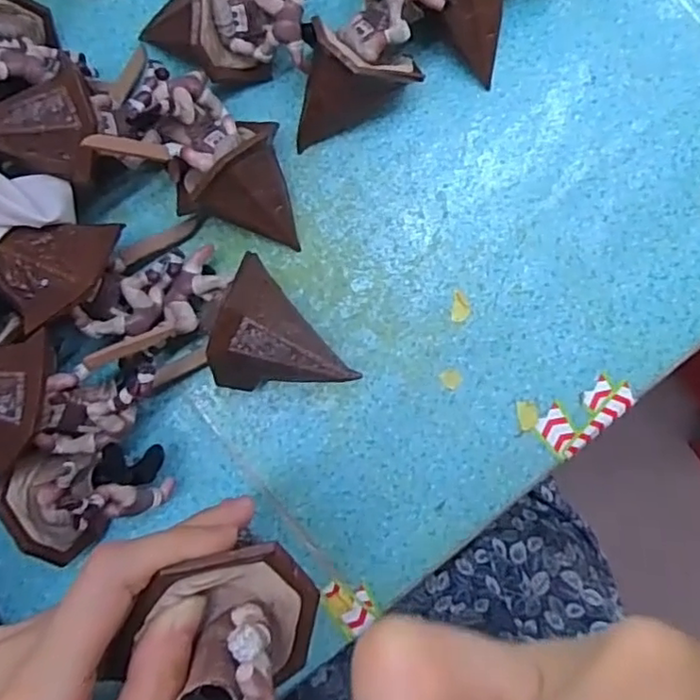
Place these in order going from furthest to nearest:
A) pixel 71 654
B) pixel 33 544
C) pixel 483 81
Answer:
pixel 483 81 → pixel 33 544 → pixel 71 654

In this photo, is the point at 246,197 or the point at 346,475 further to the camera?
the point at 346,475

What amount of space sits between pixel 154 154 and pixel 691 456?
3.341ft

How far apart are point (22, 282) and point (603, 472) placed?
0.978 m

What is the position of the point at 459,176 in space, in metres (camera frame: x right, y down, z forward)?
(0.061, -0.098, 0.343)

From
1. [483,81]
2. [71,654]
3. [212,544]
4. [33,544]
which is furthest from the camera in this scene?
[483,81]

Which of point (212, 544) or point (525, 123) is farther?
point (525, 123)

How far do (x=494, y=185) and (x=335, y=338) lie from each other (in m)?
0.123

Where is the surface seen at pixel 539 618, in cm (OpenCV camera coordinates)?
(12.9, 18.0, 46.8)

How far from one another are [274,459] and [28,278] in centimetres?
15.2

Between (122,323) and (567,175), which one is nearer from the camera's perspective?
(122,323)

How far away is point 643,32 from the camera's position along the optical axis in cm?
34.0

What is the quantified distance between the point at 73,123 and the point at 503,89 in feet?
0.756

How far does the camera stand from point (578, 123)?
34.2 cm

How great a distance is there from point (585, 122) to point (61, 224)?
0.283 meters

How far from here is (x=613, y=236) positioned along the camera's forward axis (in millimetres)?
343

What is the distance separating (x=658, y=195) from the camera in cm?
34.2

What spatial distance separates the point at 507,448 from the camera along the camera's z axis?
34.4cm

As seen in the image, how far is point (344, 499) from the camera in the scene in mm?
342

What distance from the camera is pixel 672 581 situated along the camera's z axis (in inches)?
40.37

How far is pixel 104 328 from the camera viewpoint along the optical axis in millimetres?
309

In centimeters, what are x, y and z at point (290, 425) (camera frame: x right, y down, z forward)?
(-3.3, 3.8, 34.4)

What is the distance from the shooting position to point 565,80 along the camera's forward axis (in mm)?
341
